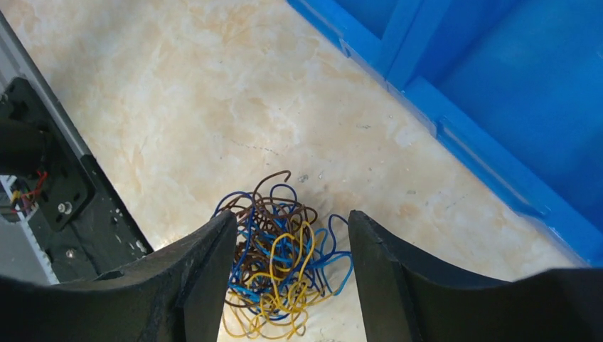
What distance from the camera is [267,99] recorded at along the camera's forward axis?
27.2 cm

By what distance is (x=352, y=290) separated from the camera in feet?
0.786

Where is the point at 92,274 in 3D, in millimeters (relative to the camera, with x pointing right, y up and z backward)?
(-221, -107, -322)

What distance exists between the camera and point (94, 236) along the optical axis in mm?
330

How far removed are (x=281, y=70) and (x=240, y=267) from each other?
167mm

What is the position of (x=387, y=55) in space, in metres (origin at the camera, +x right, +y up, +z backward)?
(0.049, 0.066, -0.173)

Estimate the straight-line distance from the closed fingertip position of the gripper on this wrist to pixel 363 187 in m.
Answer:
0.106

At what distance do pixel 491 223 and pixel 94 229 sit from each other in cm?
37.7

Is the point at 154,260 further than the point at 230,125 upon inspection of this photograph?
No

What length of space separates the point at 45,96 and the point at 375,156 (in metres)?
0.403

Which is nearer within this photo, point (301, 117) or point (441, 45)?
point (441, 45)

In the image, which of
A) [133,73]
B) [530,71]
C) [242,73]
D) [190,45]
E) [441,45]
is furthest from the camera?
[133,73]

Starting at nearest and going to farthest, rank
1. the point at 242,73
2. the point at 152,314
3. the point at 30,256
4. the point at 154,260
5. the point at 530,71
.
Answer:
the point at 152,314
the point at 154,260
the point at 530,71
the point at 242,73
the point at 30,256

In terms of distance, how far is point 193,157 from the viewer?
0.971 feet

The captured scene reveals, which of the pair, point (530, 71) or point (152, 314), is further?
point (530, 71)

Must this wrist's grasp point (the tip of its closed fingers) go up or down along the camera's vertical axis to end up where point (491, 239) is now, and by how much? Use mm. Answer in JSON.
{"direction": "down", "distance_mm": 25}

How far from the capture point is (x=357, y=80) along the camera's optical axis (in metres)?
0.246

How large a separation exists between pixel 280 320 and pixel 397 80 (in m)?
0.208

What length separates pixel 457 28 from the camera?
0.529ft

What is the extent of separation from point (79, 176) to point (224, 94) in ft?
0.630

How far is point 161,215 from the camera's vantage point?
30.6cm

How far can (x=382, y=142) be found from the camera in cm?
23.7

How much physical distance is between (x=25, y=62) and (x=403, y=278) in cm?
51.9

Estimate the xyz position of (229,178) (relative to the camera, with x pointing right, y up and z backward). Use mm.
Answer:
(-66, -5, -281)

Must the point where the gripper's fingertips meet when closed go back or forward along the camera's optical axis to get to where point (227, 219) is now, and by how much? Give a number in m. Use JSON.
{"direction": "back", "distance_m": 0.018}

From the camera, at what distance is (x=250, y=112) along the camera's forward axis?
27.7cm

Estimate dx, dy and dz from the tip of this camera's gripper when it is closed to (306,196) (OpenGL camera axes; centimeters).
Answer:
(0.8, 0.1, -10.7)
